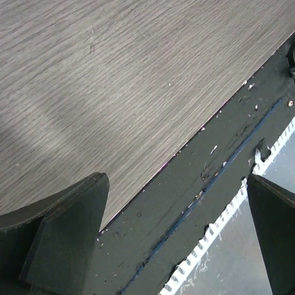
- what's the forward distance to the black base strip @ 200,185 from the fingertips along the gripper's pointing direction
(Unit: m)
- 0.057 m.
- Is the black base strip @ 200,185 leftwards compared to the claw? Reply YES or NO.
- NO.
